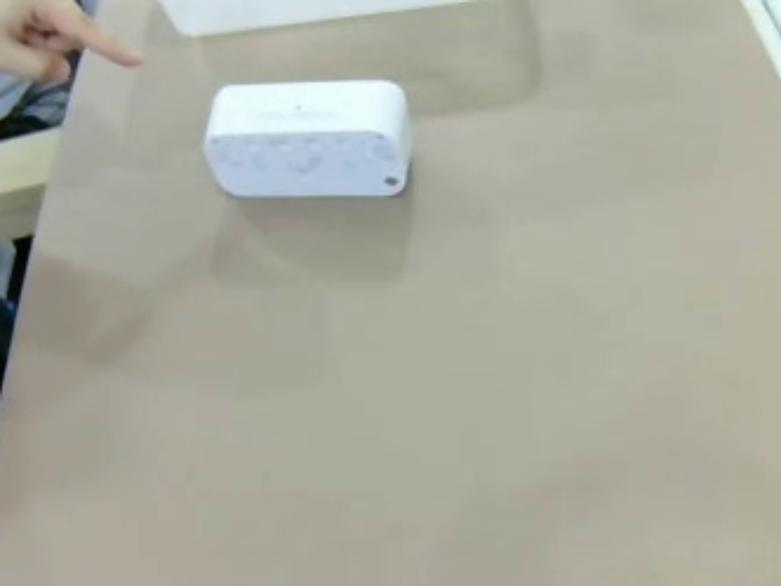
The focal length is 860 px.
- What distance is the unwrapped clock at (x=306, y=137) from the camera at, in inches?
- 21.2 in
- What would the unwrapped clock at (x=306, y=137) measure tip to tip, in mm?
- 136 mm
